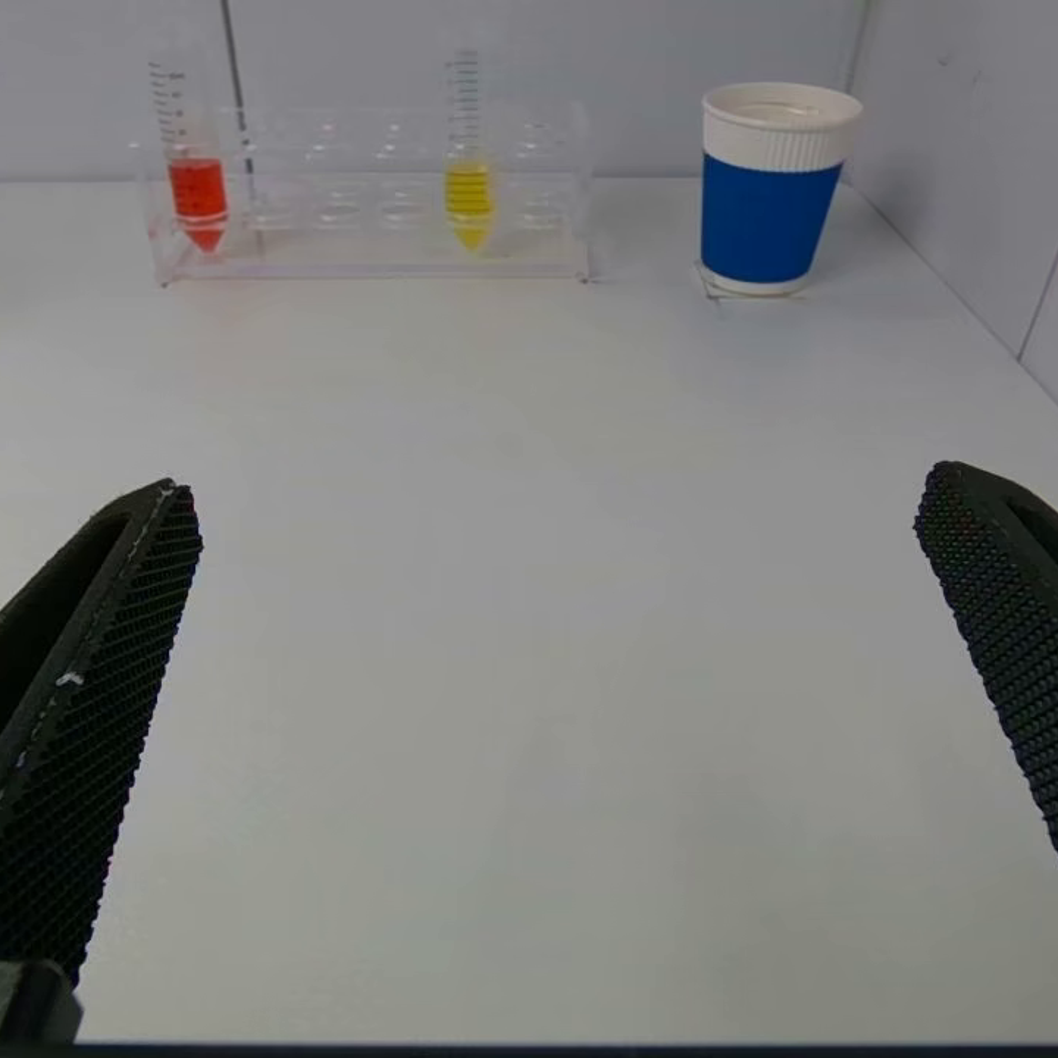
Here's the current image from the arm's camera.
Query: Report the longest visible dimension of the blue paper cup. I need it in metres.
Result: The physical length of the blue paper cup comes to roughly 0.107m.
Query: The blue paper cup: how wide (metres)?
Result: The real-world width of the blue paper cup is close to 0.063m.
